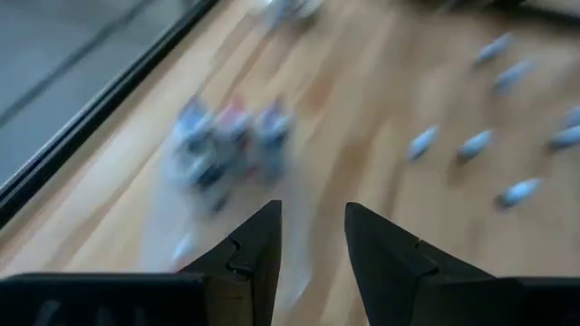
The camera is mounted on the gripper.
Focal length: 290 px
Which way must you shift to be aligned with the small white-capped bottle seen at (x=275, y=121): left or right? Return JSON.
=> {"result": "left"}
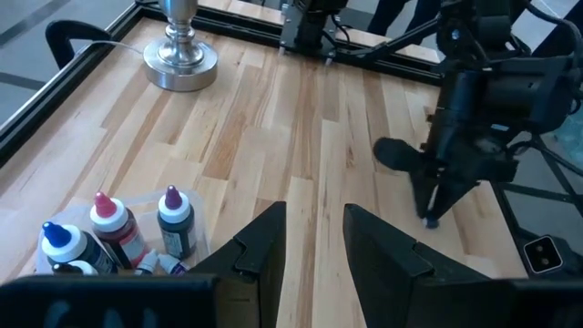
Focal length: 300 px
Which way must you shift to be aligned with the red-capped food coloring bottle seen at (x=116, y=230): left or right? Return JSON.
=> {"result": "left"}
